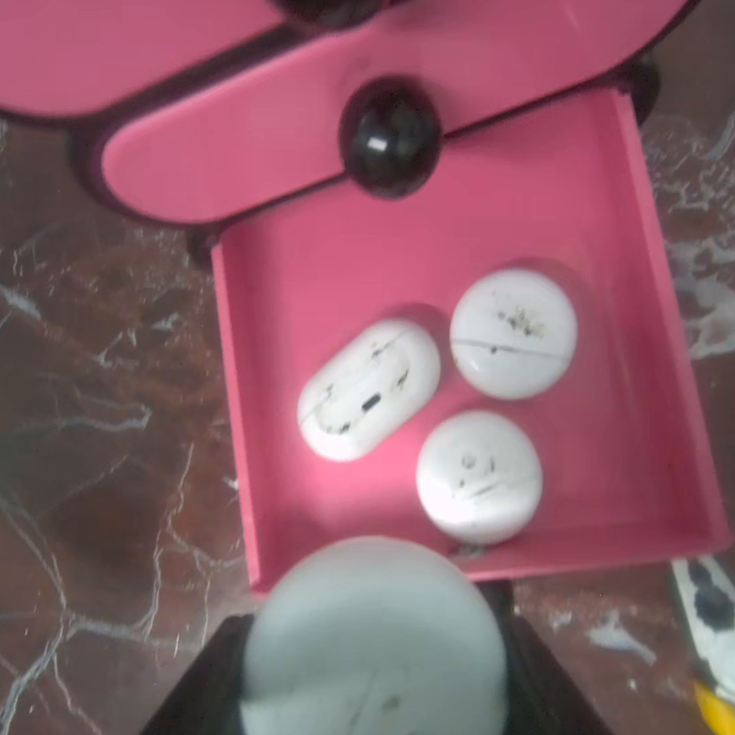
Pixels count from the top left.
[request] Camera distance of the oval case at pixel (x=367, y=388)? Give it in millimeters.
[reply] Approximately 187 mm.
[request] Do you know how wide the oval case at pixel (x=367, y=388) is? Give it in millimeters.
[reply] Approximately 38 mm.
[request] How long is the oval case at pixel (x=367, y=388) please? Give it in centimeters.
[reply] Approximately 7 cm.
